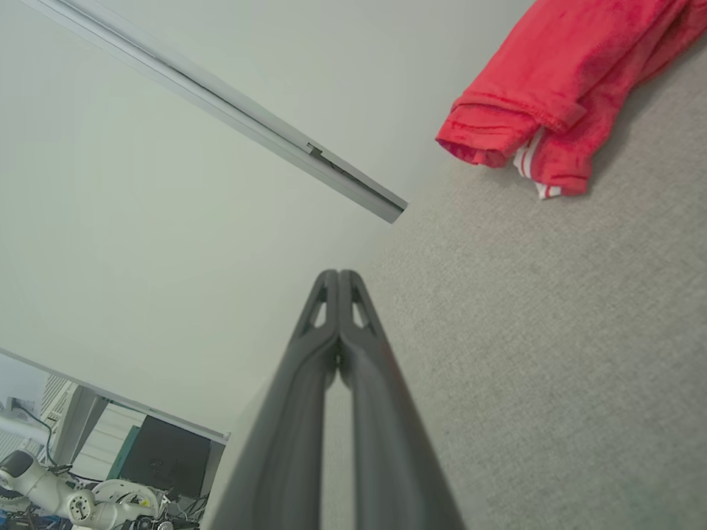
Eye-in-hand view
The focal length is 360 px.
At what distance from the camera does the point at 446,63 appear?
685 mm
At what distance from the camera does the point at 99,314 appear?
986 mm
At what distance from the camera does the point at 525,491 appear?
180 mm
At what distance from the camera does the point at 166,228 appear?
857 mm
